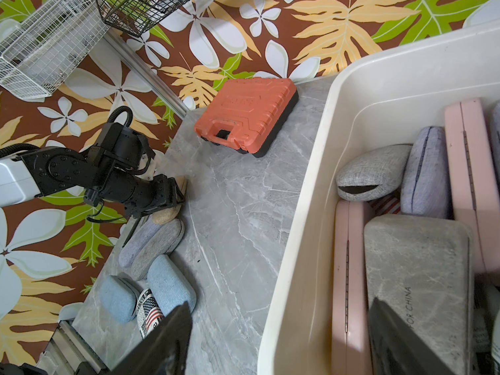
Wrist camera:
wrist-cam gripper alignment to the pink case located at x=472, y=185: right by 169 millimetres / up by 6 millimetres
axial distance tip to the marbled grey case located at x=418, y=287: 57 millimetres
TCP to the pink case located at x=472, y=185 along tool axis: 111 millimetres
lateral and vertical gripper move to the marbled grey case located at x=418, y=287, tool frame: right by 107 millimetres / down by 47 millimetres
